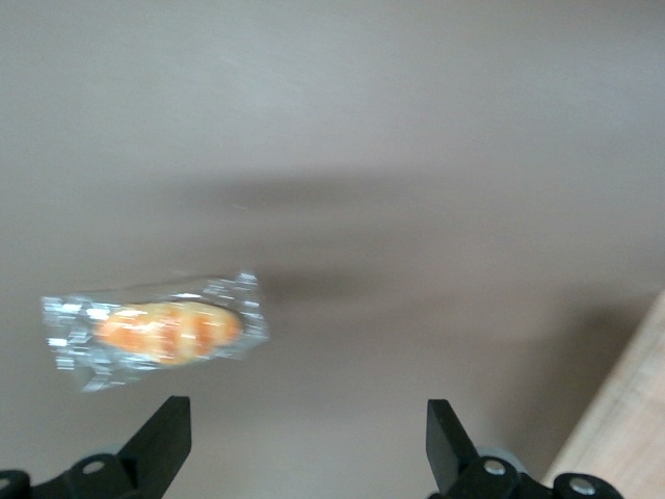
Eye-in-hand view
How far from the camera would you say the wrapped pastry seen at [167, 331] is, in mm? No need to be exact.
391 mm.
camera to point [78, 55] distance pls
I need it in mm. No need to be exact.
333 mm.
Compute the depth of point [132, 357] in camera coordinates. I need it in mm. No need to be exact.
409 mm.
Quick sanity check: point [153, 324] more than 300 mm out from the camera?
Yep.
